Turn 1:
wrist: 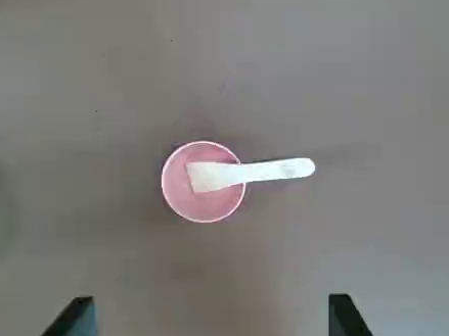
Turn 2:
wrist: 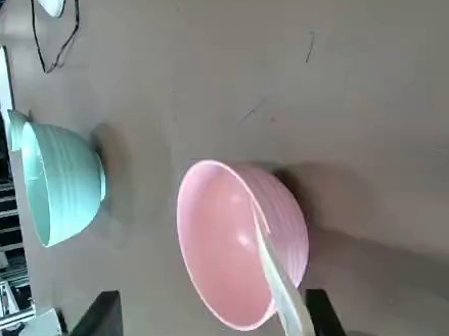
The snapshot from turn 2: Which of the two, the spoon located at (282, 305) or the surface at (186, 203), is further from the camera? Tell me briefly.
The farther one is the surface at (186, 203).
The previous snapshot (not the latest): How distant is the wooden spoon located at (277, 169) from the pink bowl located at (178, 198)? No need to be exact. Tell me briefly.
About 6in, straight-line.
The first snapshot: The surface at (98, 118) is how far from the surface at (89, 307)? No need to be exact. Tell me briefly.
I'd say 20in.
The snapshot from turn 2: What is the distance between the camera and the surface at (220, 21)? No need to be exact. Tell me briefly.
About 13in from the camera.
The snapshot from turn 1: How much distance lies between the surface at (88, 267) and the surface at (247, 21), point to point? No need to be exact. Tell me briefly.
It comes to 18in.
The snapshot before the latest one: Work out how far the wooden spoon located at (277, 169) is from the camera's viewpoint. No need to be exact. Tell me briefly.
Depth: 21in.
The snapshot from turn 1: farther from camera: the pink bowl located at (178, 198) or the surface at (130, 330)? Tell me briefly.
The surface at (130, 330), I'd say.
